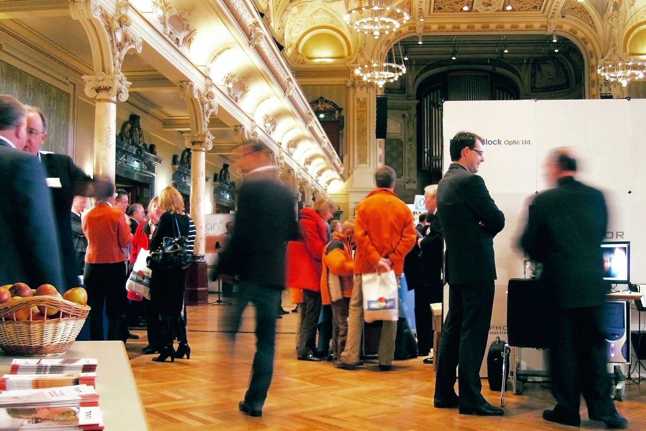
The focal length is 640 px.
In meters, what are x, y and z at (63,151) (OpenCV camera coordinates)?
(-3.78, -0.94, 9.40)

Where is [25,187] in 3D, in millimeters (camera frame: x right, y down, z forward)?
(-854, -80, 1849)

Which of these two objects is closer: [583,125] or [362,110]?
[583,125]

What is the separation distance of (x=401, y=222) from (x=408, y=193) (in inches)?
802

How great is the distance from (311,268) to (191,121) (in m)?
5.24

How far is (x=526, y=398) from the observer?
398cm

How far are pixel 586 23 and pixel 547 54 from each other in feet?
10.2

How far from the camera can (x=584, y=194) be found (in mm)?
3346

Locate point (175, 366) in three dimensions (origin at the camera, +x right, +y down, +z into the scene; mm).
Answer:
(-1095, 1117, 4773)

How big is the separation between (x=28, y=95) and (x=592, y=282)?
24.9ft

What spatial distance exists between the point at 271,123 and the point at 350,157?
7.22 m

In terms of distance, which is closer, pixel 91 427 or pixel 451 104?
pixel 91 427

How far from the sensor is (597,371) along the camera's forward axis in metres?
3.31

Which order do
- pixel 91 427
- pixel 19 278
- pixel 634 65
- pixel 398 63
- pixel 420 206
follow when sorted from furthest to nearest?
pixel 398 63 → pixel 634 65 → pixel 420 206 → pixel 19 278 → pixel 91 427

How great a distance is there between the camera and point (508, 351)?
3971mm

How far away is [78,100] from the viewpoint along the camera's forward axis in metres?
9.99

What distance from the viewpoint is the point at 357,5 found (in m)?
19.9

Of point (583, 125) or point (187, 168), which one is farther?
point (187, 168)

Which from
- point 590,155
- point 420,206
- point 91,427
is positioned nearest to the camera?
point 91,427

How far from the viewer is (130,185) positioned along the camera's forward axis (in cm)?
1253

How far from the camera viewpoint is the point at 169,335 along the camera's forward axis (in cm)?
503

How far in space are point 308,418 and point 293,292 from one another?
8.41 feet

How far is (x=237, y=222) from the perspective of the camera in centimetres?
321
